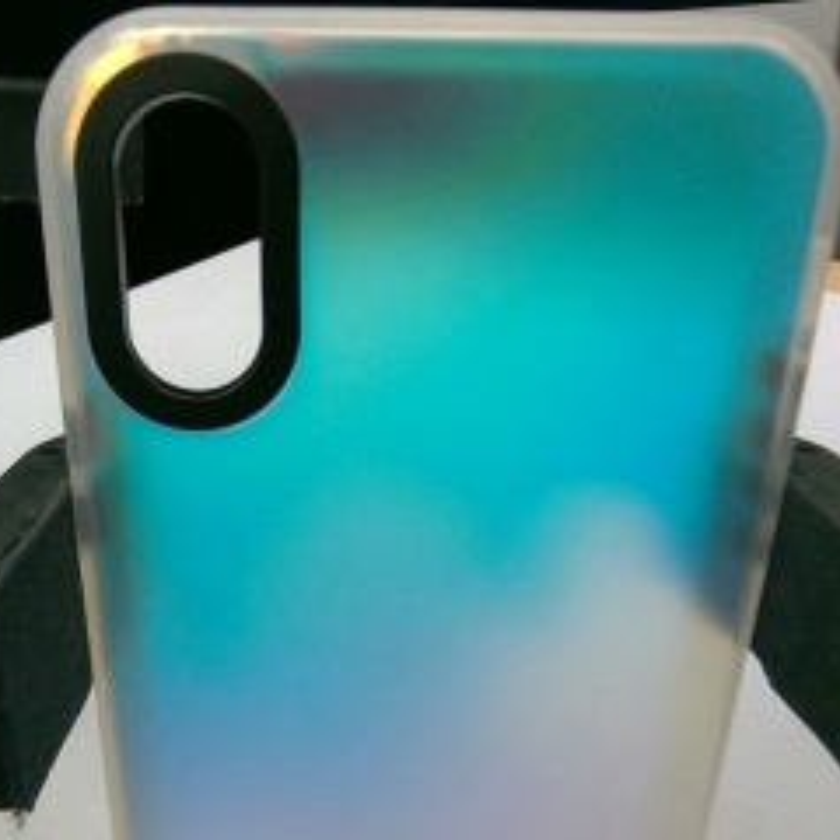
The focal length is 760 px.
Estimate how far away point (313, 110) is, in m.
0.058
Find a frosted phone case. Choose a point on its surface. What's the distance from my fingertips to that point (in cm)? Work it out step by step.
Where the fingertips would meet: pixel (411, 462), depth ≈ 11.2 cm
Frosted phone case: pixel (421, 540), depth ≈ 7.1 cm
Ahead = object depth - fingertip depth = 7.1 - 11.2 = -4.1 cm
Right of the fingertips ≈ -0.2 cm
Down from the fingertips ≈ 0.5 cm
Straight-line distance = √(ahead² + right² + down²) = √((-4.1)² + (-0.2)² + 0.5²) = 4.1 cm
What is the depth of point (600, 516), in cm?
7.3
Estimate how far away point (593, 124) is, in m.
0.061
